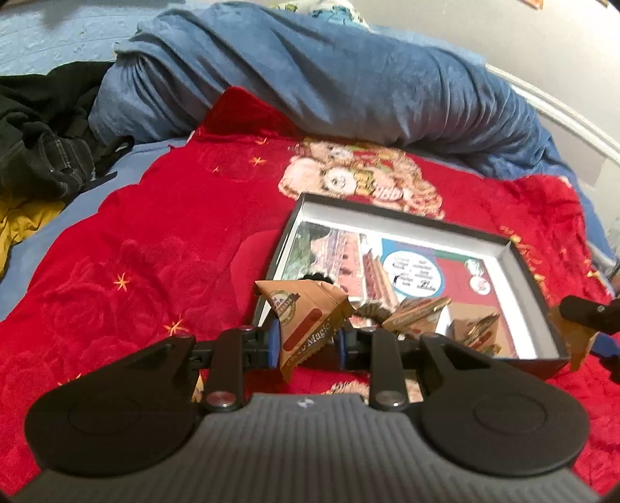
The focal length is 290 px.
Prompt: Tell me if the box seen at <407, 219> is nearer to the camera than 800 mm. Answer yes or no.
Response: Yes.

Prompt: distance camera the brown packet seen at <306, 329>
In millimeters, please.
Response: It's about 129 mm away.

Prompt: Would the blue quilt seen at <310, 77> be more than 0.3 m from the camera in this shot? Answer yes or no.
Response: Yes.

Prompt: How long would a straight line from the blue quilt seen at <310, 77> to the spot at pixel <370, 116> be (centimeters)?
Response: roughly 15 cm

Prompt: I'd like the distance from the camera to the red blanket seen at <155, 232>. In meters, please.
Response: 0.30 m.

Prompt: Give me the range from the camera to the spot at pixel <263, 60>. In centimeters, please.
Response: About 48 cm.

